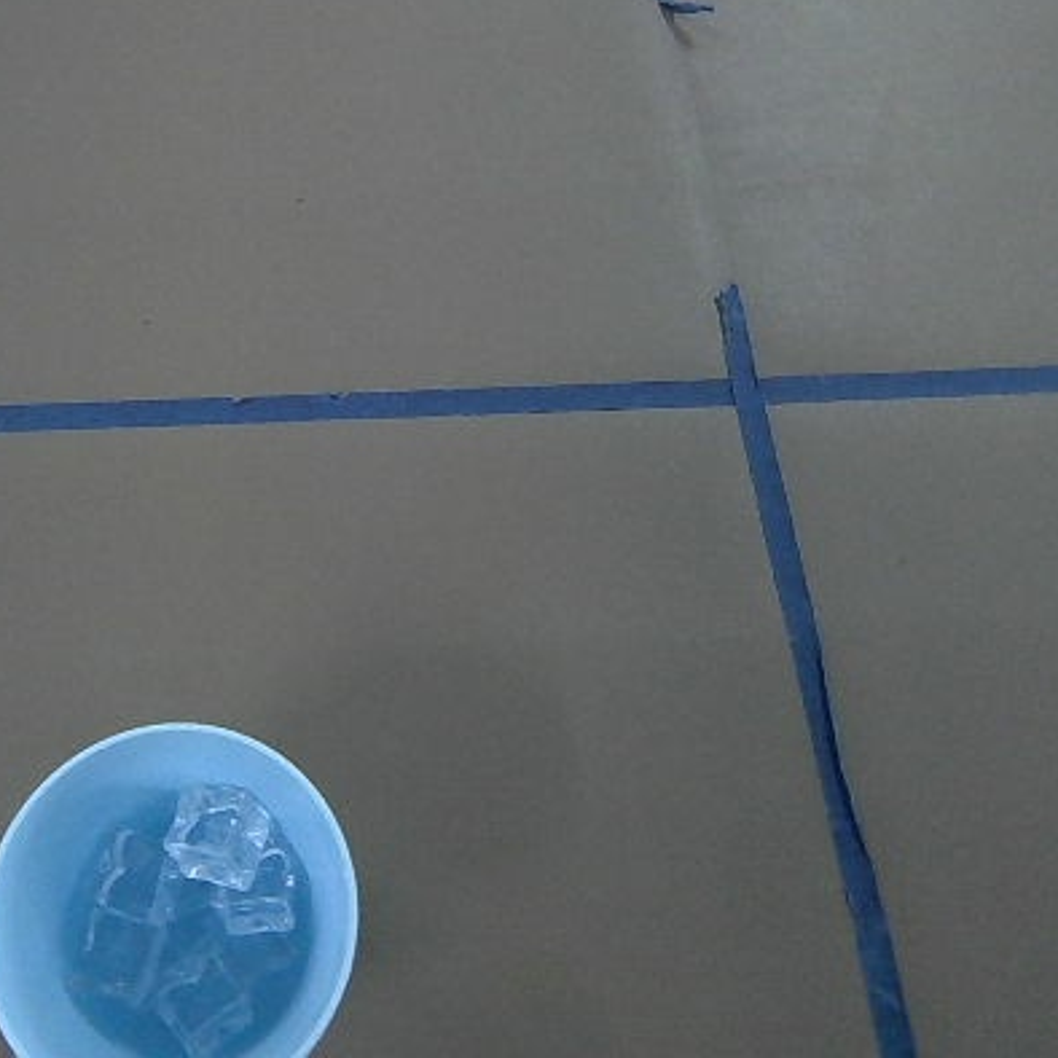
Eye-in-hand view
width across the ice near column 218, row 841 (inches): 0.9
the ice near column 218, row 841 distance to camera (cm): 30.4
